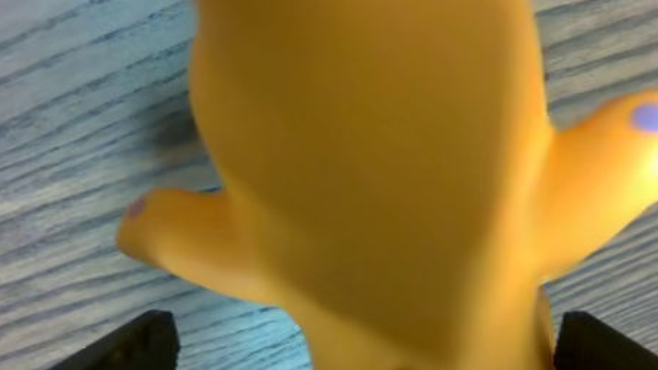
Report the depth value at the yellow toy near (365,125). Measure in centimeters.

The camera is separated from the yellow toy near (365,125) by 8.0 centimeters.

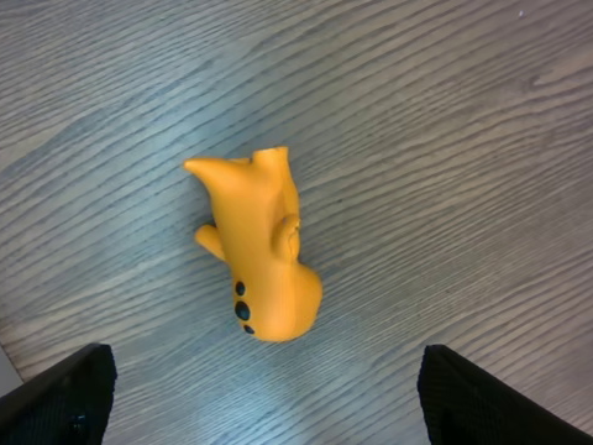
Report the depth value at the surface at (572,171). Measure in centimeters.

The camera is separated from the surface at (572,171) by 37.5 centimeters.

